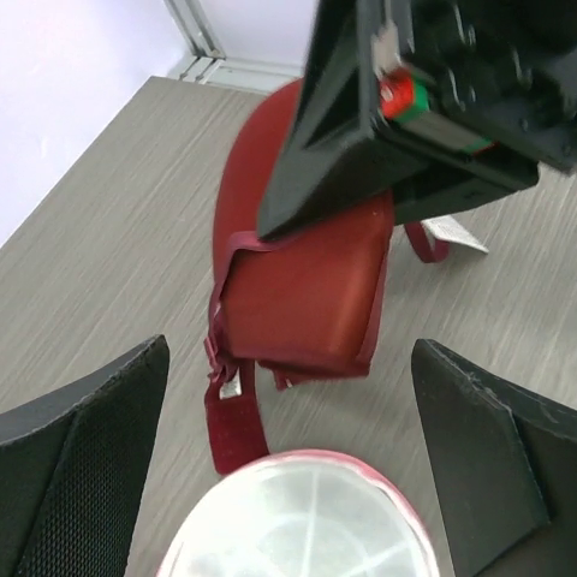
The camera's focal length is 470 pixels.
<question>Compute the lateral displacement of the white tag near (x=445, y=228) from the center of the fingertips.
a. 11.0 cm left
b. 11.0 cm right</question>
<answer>b</answer>
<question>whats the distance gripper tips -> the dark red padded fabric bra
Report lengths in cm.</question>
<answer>1.5 cm</answer>
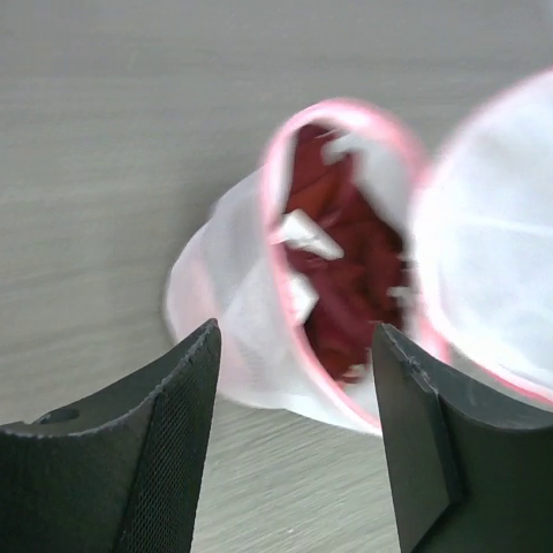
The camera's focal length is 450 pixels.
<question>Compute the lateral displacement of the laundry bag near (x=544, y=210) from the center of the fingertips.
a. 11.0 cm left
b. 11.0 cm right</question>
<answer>b</answer>
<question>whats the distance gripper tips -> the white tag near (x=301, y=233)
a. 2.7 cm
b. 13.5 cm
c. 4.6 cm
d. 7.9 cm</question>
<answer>b</answer>
